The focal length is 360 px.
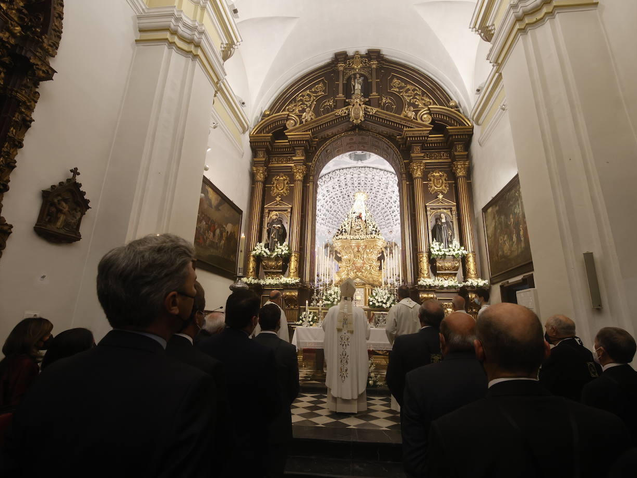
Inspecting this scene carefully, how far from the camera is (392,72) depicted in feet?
38.0

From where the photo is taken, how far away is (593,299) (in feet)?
11.7

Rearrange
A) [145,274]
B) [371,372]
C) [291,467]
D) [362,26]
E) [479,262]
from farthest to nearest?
[362,26] → [479,262] → [371,372] → [291,467] → [145,274]

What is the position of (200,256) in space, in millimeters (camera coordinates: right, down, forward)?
(-2346, 348, 7174)

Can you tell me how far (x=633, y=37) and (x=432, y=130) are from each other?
7079mm

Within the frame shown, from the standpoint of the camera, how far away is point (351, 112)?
34.5 feet

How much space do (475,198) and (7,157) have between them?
9.67 meters

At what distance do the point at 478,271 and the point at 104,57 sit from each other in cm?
886

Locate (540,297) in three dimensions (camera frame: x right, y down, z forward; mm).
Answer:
(2650, 694, 4240)

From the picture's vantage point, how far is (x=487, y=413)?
1.03m

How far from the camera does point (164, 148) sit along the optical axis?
4833mm

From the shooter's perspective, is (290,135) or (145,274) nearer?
(145,274)

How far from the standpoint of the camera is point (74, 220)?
403 cm

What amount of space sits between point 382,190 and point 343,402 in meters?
13.3

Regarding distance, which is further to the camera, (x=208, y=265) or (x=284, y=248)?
(x=284, y=248)

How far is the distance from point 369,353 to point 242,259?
434 cm

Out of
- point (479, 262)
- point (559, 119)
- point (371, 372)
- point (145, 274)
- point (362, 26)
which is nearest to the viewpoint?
point (145, 274)

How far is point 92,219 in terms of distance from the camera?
172 inches

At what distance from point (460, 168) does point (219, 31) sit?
708cm

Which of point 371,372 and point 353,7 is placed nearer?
point 371,372

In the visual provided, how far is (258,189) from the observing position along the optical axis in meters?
10.7

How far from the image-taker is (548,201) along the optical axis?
4131mm

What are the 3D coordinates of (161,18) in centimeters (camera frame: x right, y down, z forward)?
(-221, -313, 513)
